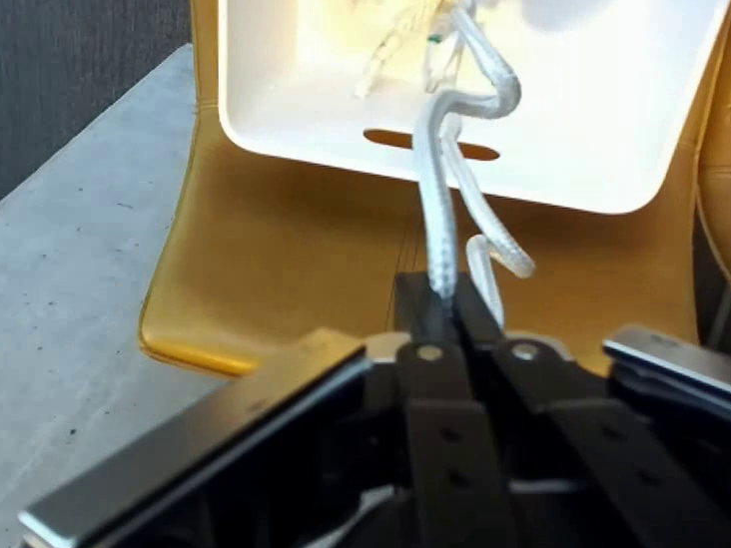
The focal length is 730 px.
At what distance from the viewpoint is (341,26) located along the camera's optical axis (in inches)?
23.69

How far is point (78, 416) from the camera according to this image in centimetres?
59.7

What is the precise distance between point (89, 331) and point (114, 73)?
0.899 metres

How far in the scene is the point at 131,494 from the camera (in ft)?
0.295

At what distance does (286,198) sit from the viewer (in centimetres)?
57.8

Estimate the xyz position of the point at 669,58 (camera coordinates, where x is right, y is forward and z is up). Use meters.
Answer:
(0.194, 0.481, 0.139)

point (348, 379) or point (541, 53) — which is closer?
point (348, 379)

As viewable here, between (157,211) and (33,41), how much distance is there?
76.7 centimetres

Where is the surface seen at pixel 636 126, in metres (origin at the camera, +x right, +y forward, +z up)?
(0.186, 0.518, 0.103)

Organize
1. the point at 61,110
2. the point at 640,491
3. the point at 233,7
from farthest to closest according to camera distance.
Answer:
the point at 61,110 > the point at 233,7 > the point at 640,491

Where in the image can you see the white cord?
(429, 157)

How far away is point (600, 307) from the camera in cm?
49.4

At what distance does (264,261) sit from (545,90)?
0.270 meters

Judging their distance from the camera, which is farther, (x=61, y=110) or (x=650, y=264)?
(x=61, y=110)

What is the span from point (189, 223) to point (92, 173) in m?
0.411

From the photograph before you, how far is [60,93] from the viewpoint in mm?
1449

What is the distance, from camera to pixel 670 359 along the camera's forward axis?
0.128 meters

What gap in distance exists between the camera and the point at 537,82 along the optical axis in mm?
599
